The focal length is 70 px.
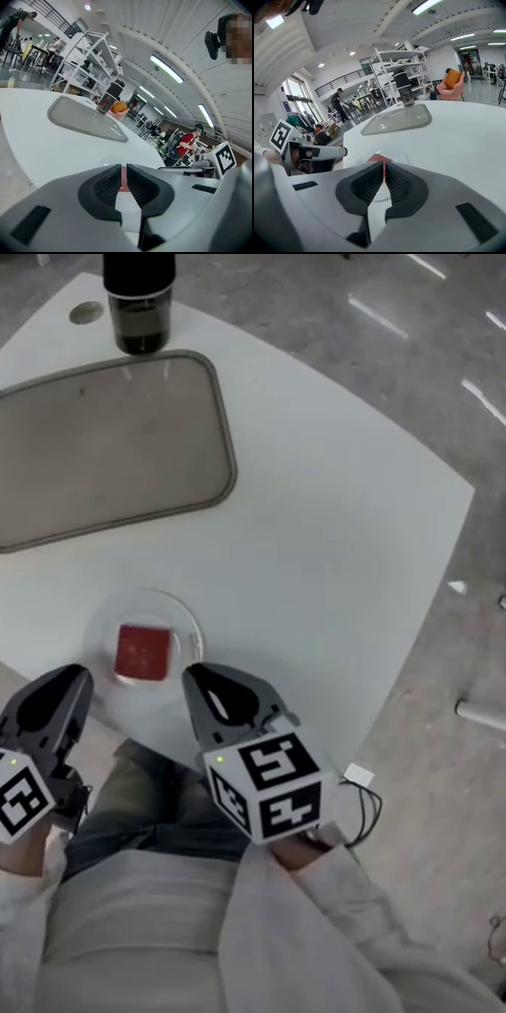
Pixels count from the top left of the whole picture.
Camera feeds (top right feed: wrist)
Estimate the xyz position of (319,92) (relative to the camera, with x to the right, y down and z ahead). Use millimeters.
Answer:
(-4593, -2475, 4538)

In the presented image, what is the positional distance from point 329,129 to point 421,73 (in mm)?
3748

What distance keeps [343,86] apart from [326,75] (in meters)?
1.543

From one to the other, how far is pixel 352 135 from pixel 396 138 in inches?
11.98

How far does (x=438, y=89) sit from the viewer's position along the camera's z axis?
5.059 ft

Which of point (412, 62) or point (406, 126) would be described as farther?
point (412, 62)

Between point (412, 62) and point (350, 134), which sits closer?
point (350, 134)

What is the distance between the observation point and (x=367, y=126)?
469 mm

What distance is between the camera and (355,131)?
49.5cm

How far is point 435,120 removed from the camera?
24.1cm

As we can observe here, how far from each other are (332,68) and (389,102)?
5347 millimetres

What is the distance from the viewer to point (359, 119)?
2.999 m

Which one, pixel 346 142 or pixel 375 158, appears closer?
pixel 375 158

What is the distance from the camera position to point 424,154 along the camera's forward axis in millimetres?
161

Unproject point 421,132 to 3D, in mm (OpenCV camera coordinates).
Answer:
(140, 23, 229)

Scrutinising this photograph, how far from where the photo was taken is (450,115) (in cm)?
22.5

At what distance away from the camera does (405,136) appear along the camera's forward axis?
0.251m
